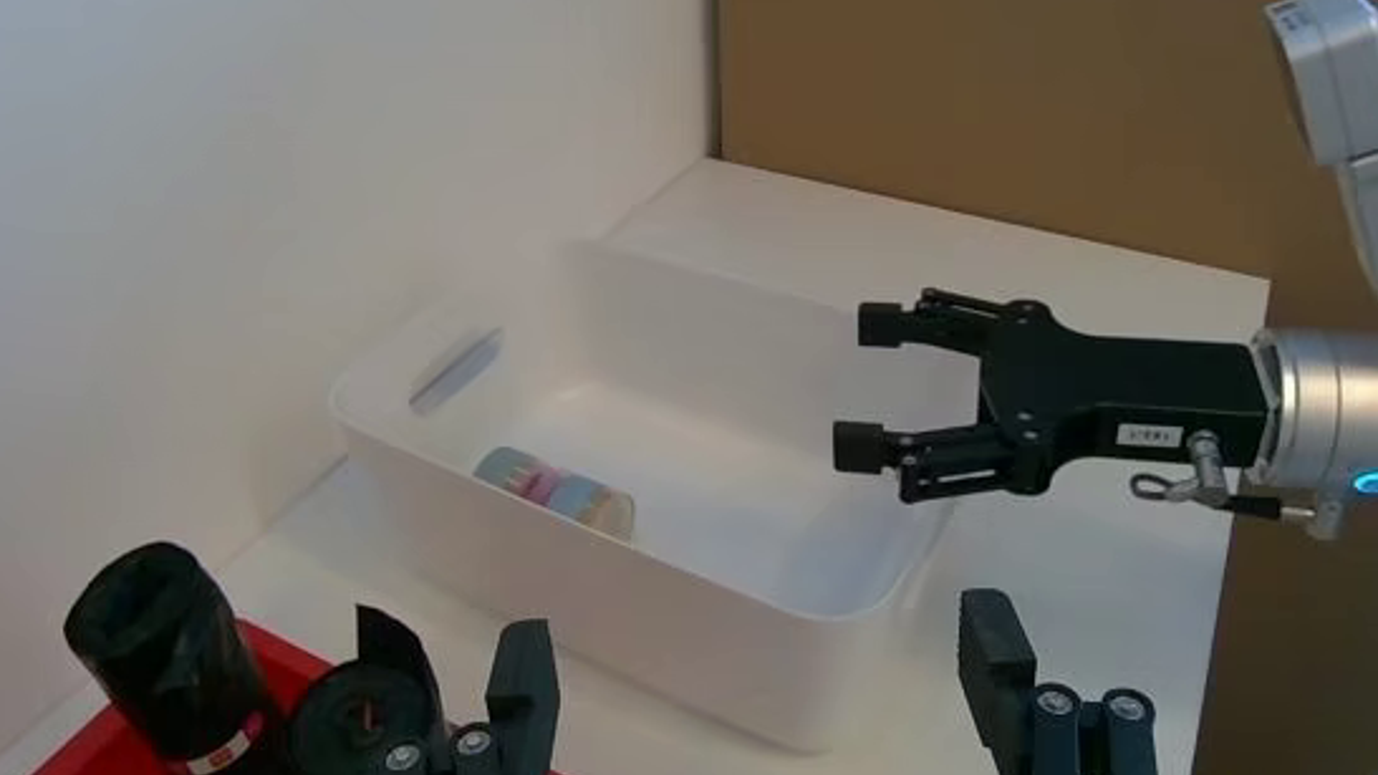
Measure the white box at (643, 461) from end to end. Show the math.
Actual size ≈ 30.7 cm
Endpoints: (368, 355), (916, 568)
Size in pixels = sqrt((916 - 368)^2 + (568 - 355)^2) = 588 px
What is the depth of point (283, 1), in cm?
49.9
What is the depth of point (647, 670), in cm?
46.8
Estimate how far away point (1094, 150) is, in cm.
76.3
